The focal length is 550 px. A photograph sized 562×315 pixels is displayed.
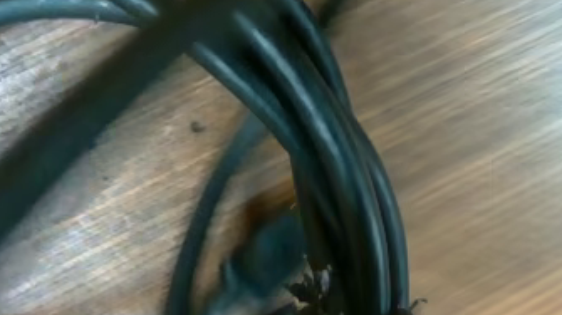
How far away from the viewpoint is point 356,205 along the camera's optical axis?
0.101m

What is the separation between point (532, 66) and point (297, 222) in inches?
2.62

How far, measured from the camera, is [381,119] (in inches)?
4.80

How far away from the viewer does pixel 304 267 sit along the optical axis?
5.00 inches

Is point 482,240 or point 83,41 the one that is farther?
point 482,240

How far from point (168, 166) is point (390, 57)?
5.3 centimetres

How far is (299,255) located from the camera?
126 mm

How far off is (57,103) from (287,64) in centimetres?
4.5

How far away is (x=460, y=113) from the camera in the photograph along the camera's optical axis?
125mm

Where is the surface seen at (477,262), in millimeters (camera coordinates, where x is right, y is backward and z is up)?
(54, -143, -29)

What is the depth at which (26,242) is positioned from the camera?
0.121 metres

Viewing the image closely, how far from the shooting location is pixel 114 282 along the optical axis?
12.8 cm

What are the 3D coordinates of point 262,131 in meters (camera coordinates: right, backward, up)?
(-0.003, -0.117, 0.006)

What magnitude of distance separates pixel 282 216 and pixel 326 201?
23mm

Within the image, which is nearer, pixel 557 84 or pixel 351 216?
pixel 351 216

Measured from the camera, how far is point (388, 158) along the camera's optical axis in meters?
0.126

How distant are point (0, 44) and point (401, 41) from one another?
77mm

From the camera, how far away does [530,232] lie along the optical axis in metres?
0.142

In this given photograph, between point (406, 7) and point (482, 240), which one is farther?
point (482, 240)

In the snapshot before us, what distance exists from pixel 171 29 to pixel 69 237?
0.052 metres

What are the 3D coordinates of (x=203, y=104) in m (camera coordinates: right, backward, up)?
(-0.015, -0.115, 0.011)
